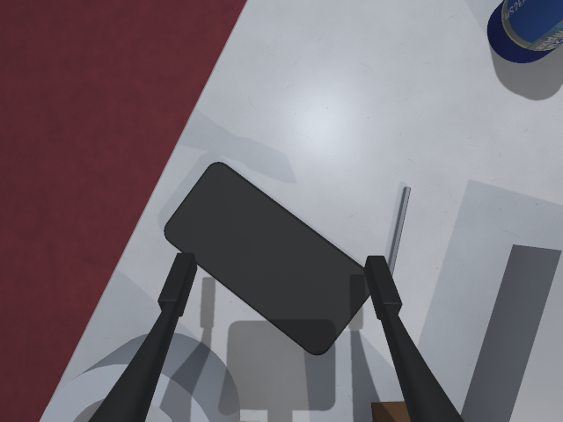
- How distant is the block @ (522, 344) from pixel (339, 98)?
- about 18.7 cm
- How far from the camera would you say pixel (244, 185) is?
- about 20.3 cm
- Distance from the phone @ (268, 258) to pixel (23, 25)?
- about 164.2 cm
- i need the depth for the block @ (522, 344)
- about 16.5 cm
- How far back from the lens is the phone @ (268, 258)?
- about 20.1 cm
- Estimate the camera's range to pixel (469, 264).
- about 19.8 cm
